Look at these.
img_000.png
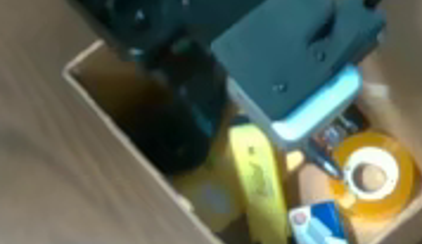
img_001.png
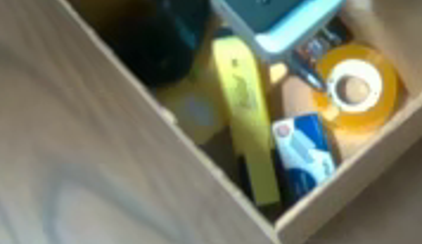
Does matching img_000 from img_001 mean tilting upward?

yes

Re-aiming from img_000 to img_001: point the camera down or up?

down

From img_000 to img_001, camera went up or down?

down

